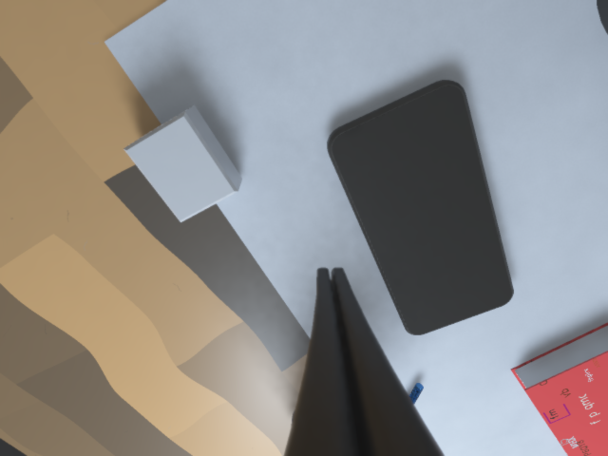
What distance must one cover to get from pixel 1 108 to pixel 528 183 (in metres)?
0.272

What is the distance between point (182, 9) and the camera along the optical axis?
163mm

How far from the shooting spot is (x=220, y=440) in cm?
29.5

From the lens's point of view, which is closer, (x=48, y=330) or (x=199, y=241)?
(x=199, y=241)

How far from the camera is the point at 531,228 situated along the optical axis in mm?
220

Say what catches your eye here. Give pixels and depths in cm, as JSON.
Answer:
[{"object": "phone", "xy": [425, 206], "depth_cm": 20.1}, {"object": "block", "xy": [185, 164], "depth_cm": 17.3}]

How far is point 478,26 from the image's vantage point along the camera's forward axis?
0.171 m

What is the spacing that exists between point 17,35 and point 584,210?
0.302 m

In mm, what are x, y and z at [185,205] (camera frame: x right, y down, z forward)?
(-57, -11, 182)

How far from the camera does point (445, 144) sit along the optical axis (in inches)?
7.35

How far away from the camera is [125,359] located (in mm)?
254

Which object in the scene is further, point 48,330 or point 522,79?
point 48,330

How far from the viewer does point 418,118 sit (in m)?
0.180

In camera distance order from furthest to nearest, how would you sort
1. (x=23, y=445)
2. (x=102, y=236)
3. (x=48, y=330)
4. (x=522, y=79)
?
(x=23, y=445) → (x=48, y=330) → (x=102, y=236) → (x=522, y=79)

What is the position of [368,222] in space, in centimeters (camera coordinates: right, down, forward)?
(3.5, -0.3, 20.4)

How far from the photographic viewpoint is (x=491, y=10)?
168 millimetres

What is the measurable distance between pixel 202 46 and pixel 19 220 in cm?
14.0

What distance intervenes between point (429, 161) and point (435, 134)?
0.013m
